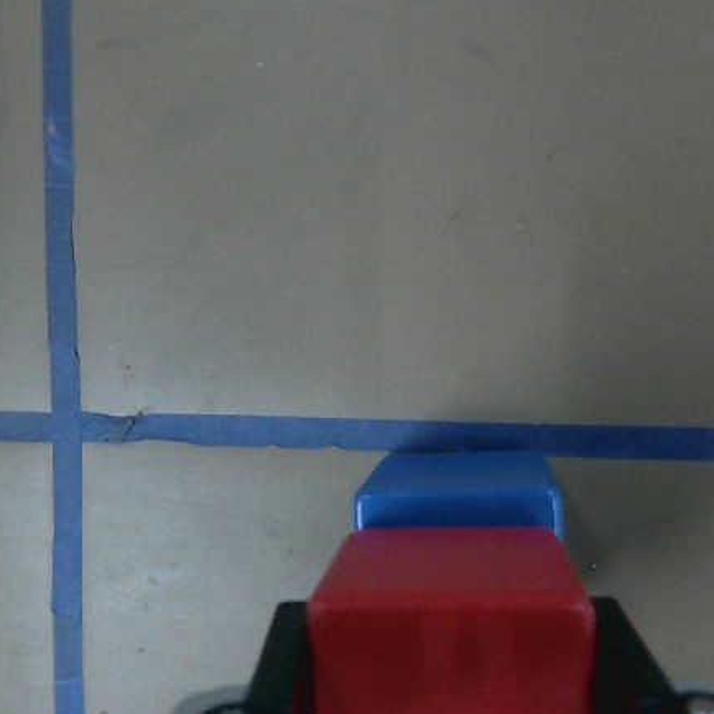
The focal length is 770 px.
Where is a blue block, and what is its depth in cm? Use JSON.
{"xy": [459, 491], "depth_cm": 18.3}
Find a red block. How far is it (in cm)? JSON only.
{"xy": [453, 629], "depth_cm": 14.0}
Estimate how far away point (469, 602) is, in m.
0.141
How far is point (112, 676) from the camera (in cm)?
25.0
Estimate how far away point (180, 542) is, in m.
0.244
